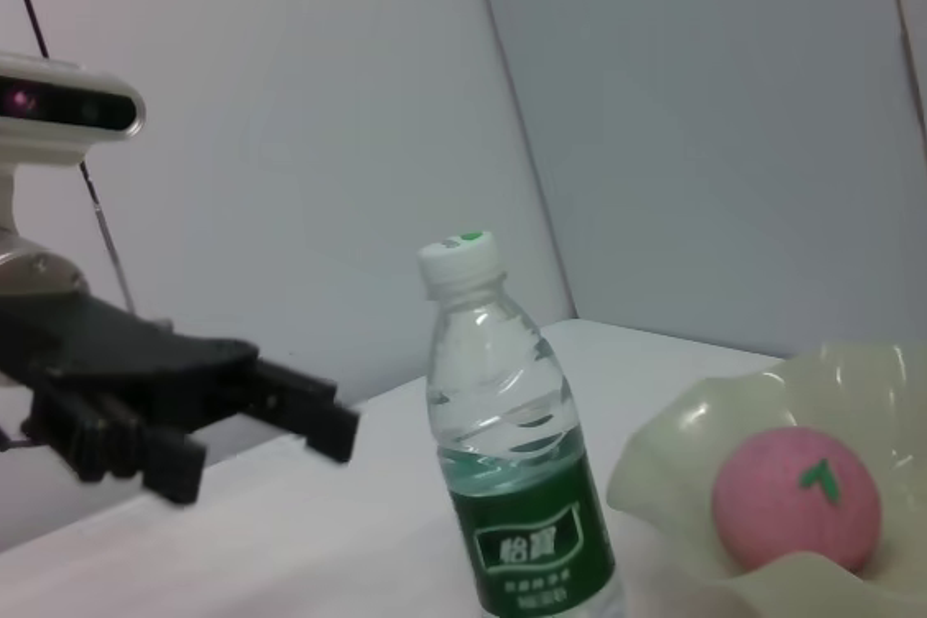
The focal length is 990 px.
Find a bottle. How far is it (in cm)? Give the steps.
Position in the image: (508, 454)
Opposite edges: (438, 452), (577, 417)
Apparent span = sqrt((577 - 438)^2 + (452 - 417)^2) = 143 px
Real span ≈ 5.8 cm
Distance from the camera = focal length * real span / apparent span = 990 * 5.8 / 143 = 40.2 cm
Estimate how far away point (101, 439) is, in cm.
32.6
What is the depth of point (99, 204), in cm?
77.9
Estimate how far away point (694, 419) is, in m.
0.493
